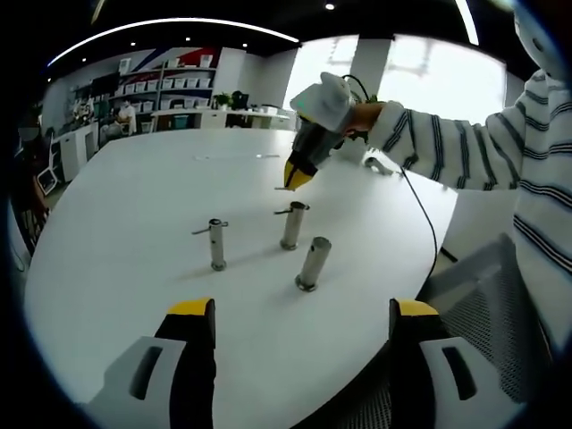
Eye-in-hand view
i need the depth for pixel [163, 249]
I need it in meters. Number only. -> 0.198
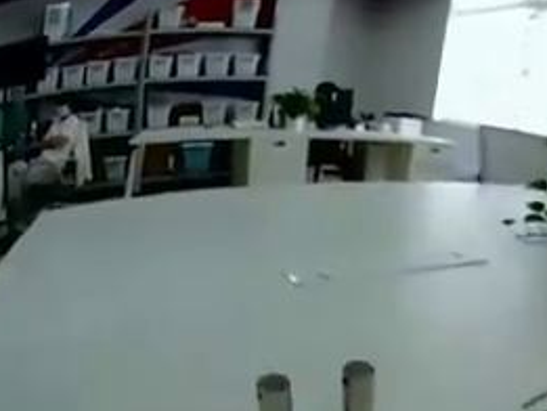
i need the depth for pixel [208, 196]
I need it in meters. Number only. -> 1.015
